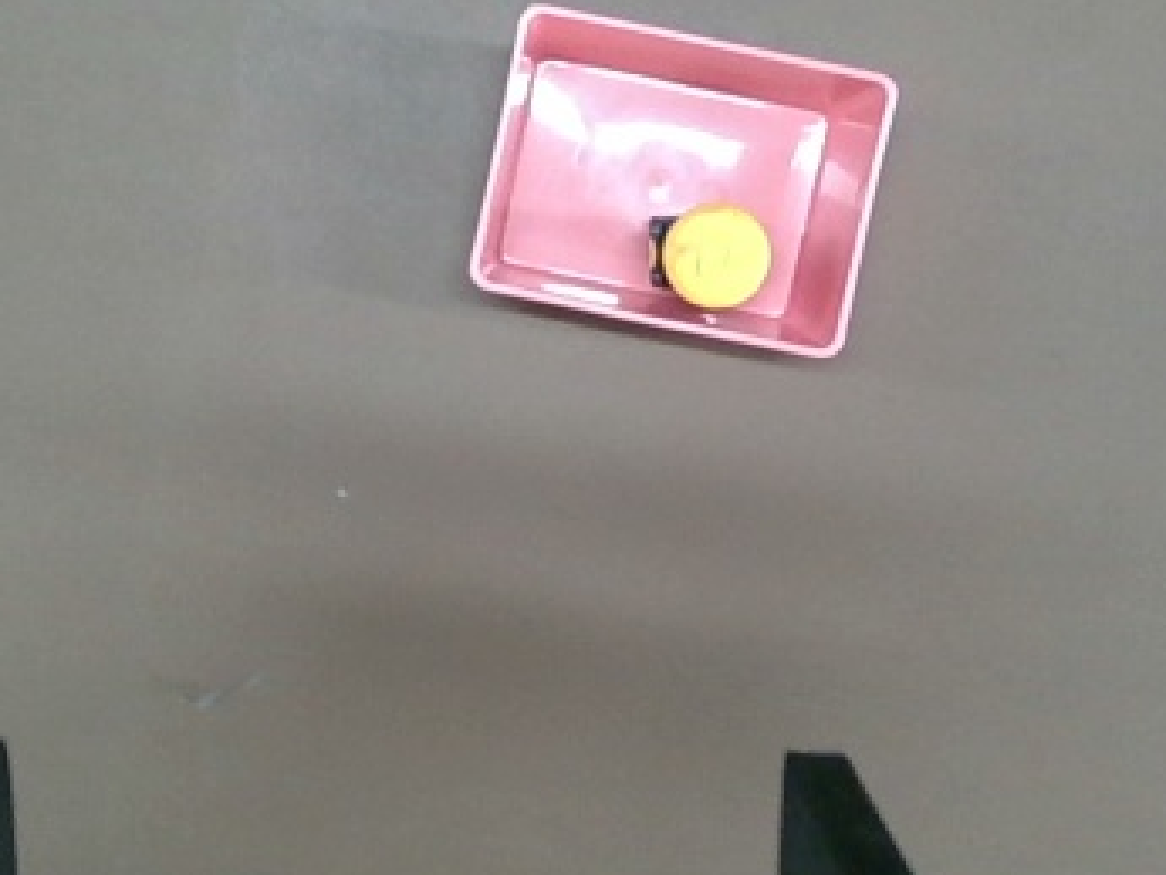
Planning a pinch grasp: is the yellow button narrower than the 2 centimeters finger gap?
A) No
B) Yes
A
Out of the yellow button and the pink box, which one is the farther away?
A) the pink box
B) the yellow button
A
